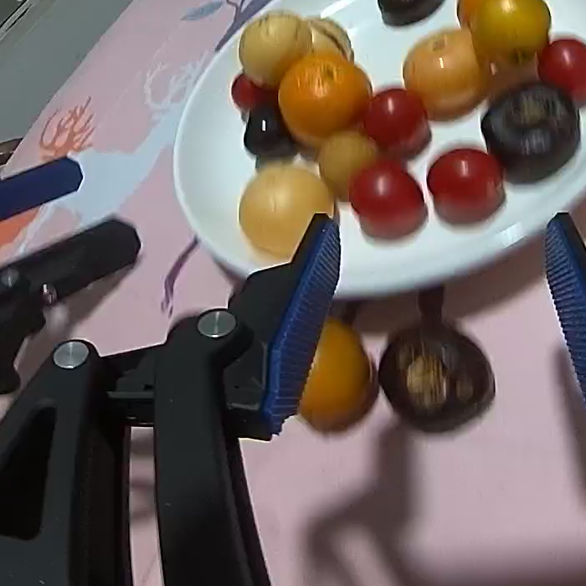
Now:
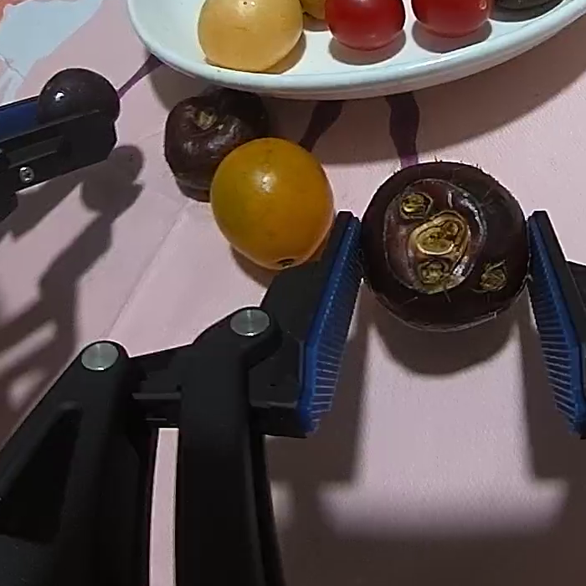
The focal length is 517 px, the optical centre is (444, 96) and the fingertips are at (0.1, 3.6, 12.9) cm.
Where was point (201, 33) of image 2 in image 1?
[242, 223]
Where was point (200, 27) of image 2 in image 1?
[241, 219]
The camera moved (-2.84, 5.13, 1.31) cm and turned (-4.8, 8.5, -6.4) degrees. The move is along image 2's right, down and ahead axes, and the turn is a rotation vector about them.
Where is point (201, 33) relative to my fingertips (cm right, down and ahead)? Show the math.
In image 1: (242, 223)
Lens distortion: too large to triangulate
Depth by eye ≈ 18.3 cm
Right of the camera ≈ -9.4 cm
Down from the camera ≈ -2.4 cm
Offset = (right, down, depth) - fingertips = (-9.4, -2.4, 18.3) - (0.1, 3.6, 12.9) = (-9.5, -6.0, 5.4) cm
If I closed now, would that point be between the fingertips? no
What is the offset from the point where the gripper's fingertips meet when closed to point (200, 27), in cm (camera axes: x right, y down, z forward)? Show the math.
In image 1: (241, 219)
Lens distortion: too large to triangulate
Depth by eye ≈ 18.4 cm
Right of the camera ≈ -9.5 cm
Down from the camera ≈ -2.7 cm
Offset = (right, down, depth) - fingertips = (-9.5, -2.7, 18.4) - (0.1, 3.6, 12.9) = (-9.6, -6.3, 5.5) cm
If I closed now, would that point be between the fingertips? no
